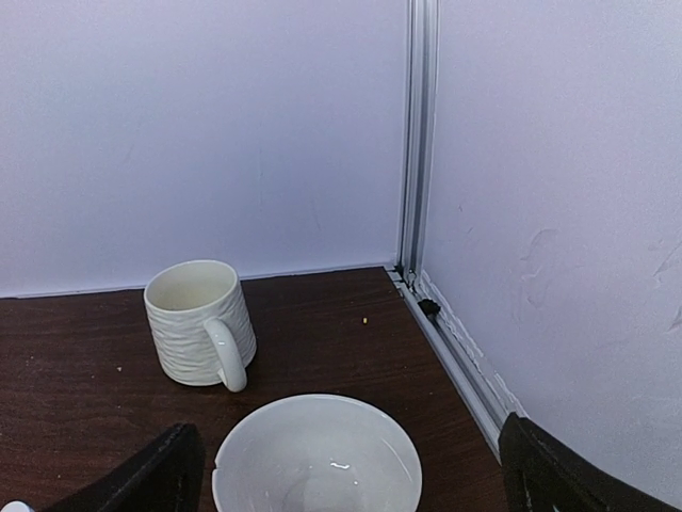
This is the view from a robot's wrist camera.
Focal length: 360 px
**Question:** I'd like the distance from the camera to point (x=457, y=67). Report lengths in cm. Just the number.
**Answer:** 36.7

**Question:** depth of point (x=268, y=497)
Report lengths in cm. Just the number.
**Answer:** 18.7

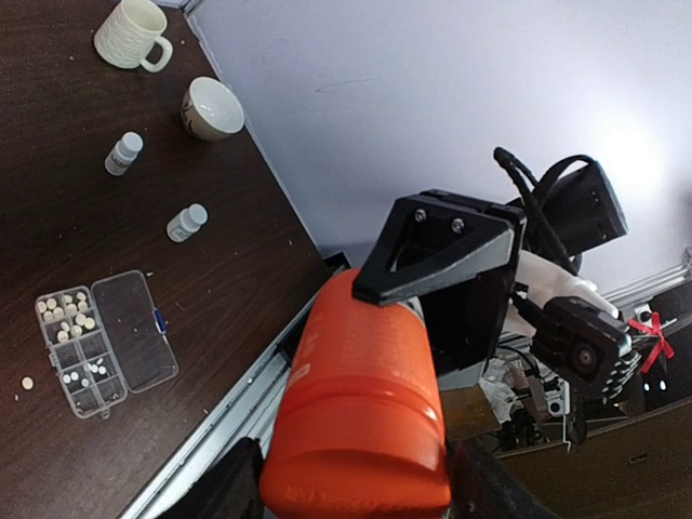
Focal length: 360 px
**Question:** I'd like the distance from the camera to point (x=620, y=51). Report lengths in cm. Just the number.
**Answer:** 44.7

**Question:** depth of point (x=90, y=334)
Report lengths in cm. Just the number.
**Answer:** 31.1

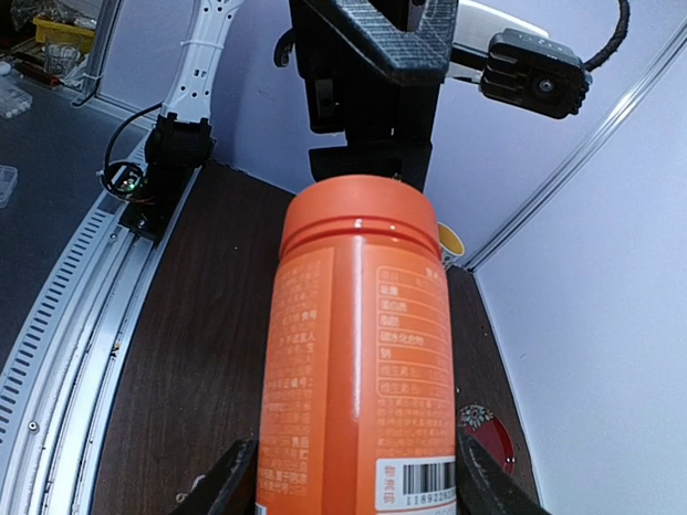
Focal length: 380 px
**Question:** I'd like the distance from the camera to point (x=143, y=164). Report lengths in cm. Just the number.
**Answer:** 56.4

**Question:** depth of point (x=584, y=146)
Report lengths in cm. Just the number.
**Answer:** 74.8

